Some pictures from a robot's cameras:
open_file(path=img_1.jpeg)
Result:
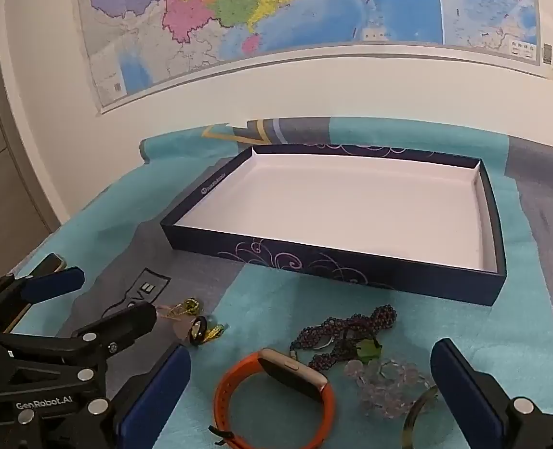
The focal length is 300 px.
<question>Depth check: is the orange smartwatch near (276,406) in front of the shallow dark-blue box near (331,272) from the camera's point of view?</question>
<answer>yep</answer>
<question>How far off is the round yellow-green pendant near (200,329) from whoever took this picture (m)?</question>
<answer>0.189 meters</answer>
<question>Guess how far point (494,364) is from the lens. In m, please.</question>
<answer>0.124 meters</answer>
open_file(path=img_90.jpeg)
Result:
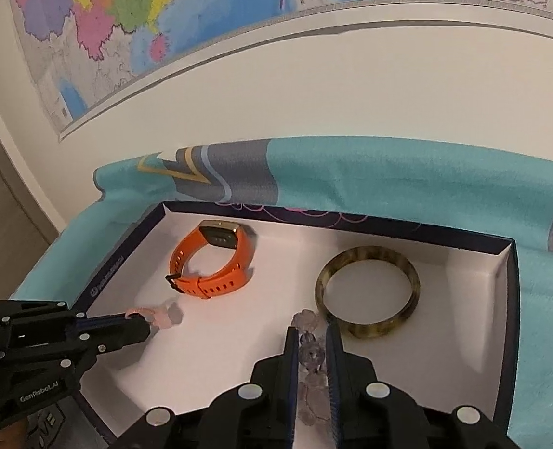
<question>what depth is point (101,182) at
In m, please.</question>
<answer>0.498 meters</answer>
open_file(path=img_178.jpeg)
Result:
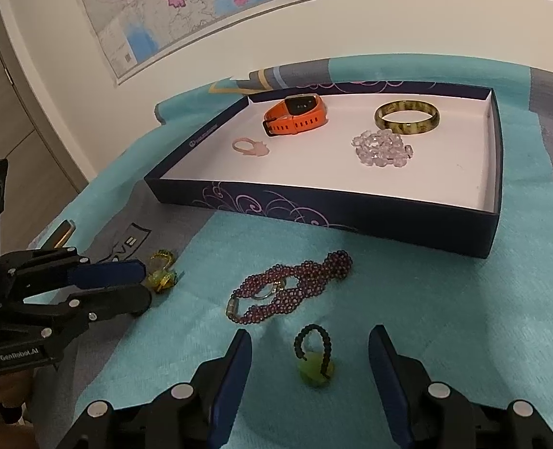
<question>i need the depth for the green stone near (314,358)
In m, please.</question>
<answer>0.116 meters</answer>
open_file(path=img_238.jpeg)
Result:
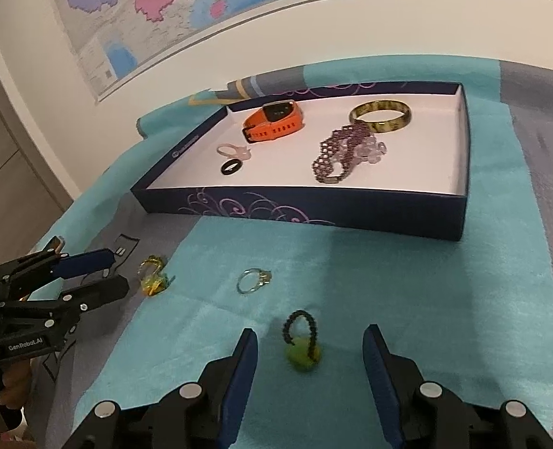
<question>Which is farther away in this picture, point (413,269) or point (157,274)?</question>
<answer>point (157,274)</answer>
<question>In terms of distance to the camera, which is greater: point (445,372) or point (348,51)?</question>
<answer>point (348,51)</answer>
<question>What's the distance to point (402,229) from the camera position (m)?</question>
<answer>0.154 meters</answer>
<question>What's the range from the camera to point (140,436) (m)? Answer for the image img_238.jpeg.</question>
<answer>0.059 meters</answer>
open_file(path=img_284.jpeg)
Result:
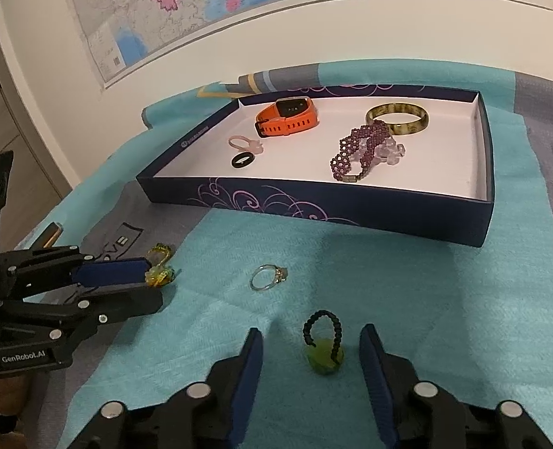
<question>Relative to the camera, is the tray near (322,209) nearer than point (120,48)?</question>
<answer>yep</answer>
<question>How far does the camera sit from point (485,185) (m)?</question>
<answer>0.145 meters</answer>
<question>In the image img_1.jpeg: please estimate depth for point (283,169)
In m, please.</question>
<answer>0.382 meters</answer>
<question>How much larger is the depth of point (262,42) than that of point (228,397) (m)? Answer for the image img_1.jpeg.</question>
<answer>0.247 meters</answer>
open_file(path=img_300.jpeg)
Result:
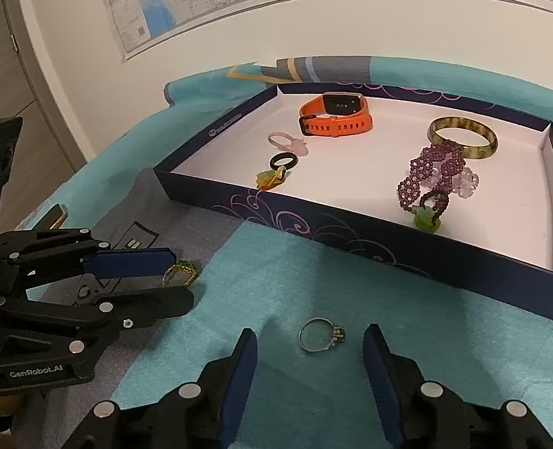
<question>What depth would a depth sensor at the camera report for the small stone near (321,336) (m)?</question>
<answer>0.125 meters</answer>
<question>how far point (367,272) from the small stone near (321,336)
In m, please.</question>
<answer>0.041 meters</answer>
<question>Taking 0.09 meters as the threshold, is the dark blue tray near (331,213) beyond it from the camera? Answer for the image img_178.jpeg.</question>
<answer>yep</answer>
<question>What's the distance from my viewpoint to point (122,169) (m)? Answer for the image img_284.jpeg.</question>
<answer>0.420 meters</answer>
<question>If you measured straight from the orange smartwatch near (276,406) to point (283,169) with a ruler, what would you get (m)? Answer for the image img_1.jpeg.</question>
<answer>0.296 meters</answer>
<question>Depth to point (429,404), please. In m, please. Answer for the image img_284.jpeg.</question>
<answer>0.059 meters</answer>
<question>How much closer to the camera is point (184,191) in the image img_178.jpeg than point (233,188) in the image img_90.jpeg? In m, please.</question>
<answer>0.080 meters</answer>
